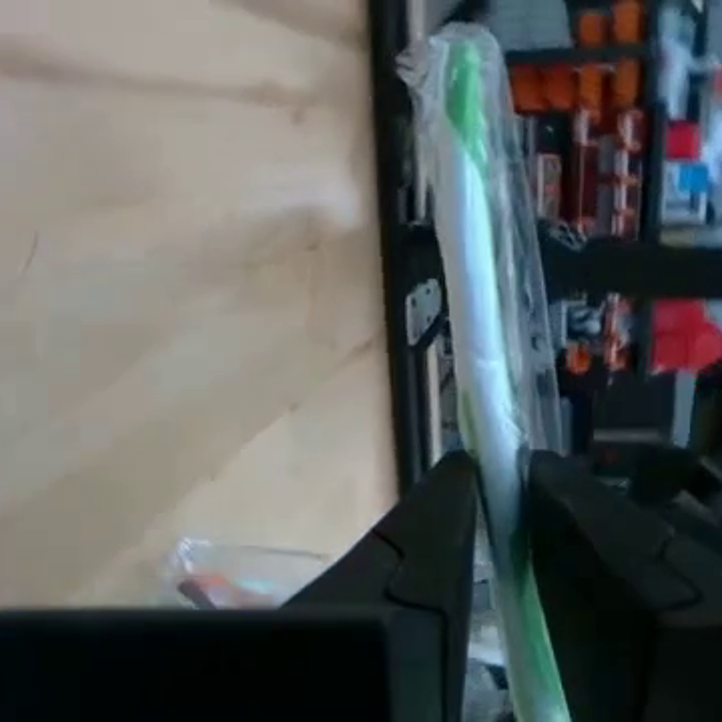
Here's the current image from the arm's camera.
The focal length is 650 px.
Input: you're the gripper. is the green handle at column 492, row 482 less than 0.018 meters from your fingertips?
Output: Yes.
